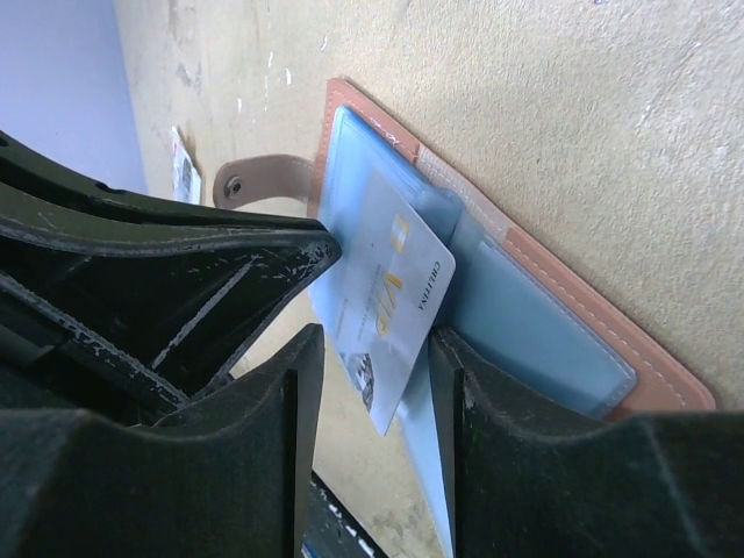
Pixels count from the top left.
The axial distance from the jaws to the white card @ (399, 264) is 0.5 in.
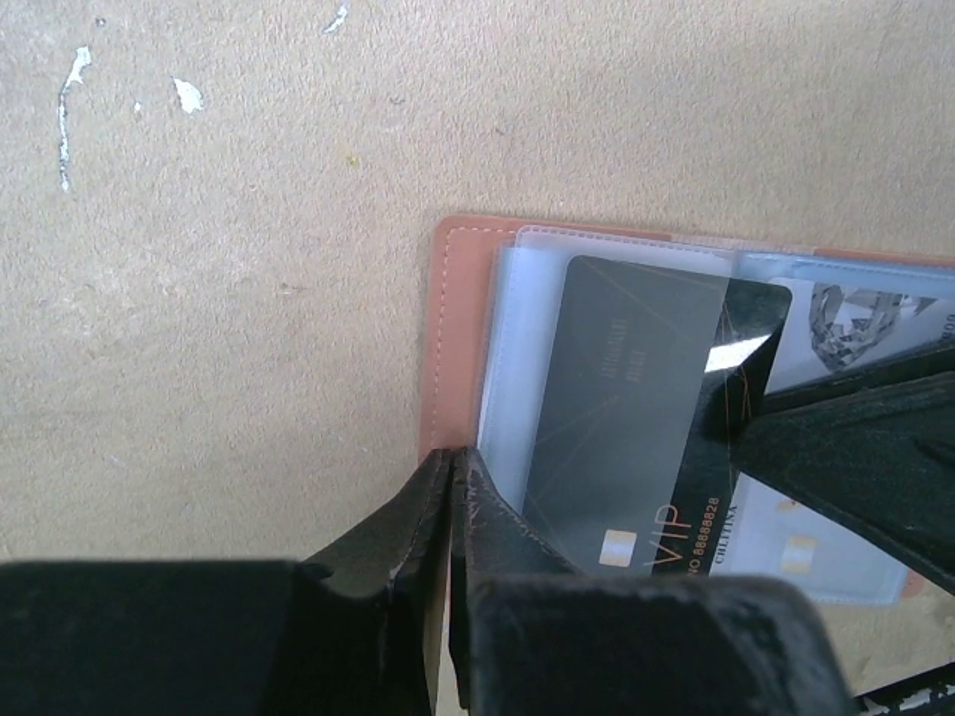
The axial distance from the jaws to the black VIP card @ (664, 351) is 0.6 in.
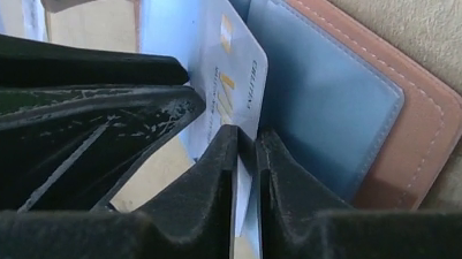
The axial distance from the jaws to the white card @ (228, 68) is 0.6 in.
